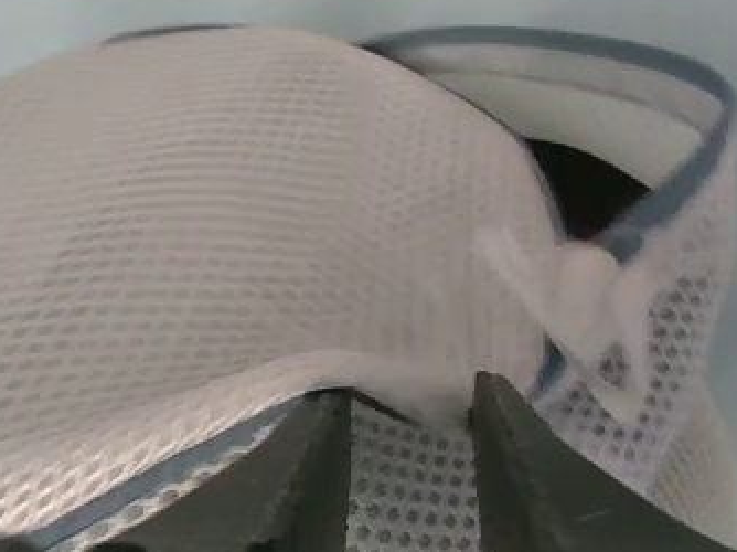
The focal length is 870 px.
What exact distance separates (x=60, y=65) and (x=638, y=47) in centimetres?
17.2

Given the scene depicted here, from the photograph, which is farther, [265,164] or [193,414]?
[265,164]

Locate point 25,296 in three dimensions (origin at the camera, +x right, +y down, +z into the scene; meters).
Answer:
(-0.067, 0.004, 0.173)

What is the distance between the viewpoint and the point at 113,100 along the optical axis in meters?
0.21

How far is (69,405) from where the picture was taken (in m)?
0.16

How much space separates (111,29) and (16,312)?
0.23 metres

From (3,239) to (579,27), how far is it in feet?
0.62

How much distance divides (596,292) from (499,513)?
7.5 centimetres

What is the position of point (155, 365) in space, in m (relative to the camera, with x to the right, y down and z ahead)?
(-0.039, 0.017, 0.162)

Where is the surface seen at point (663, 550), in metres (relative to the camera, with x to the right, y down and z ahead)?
(0.025, 0.024, 0.072)

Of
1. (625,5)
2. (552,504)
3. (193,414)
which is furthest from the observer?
(625,5)

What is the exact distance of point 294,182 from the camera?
0.19m

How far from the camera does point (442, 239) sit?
0.589 feet

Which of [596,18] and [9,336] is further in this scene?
[596,18]

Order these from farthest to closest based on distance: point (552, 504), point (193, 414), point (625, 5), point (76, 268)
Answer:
point (625, 5)
point (76, 268)
point (193, 414)
point (552, 504)

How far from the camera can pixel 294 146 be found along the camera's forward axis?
0.20 meters

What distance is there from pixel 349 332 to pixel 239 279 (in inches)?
0.99

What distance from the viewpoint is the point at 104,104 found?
213 millimetres

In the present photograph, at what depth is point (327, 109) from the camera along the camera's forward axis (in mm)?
202

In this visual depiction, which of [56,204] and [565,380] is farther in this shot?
[56,204]

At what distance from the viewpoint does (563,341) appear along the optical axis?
0.528 feet

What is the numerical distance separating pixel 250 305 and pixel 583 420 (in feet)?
0.22

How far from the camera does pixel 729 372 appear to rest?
0.846ft
